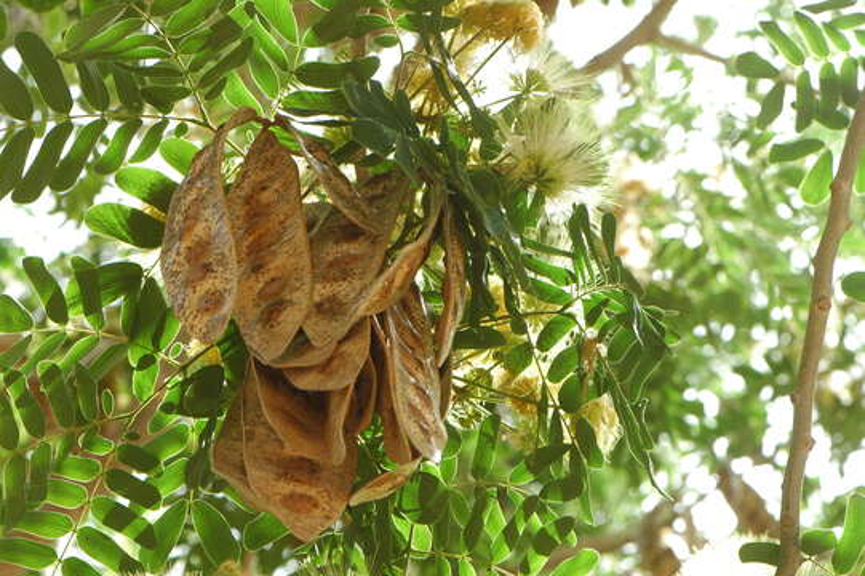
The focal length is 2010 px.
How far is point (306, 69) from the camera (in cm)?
112.2
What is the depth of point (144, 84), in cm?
115.3
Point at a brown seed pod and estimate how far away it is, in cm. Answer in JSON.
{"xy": [271, 248], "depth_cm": 101.6}
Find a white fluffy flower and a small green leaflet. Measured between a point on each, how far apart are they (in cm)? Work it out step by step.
White fluffy flower: at (557, 151), depth: about 114.2 cm
Small green leaflet: at (125, 224), depth: about 113.7 cm
Offset in the image plane: about 24.8 cm
Depth offset = 114.2 - 113.7 = 0.5 cm
Distance = sqrt(offset in the image plane^2 + depth offset^2) = sqrt(24.8^2 + 0.5^2) = 24.8 cm
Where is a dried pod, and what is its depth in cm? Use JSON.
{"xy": [202, 244], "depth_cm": 100.4}
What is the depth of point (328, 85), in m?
1.12
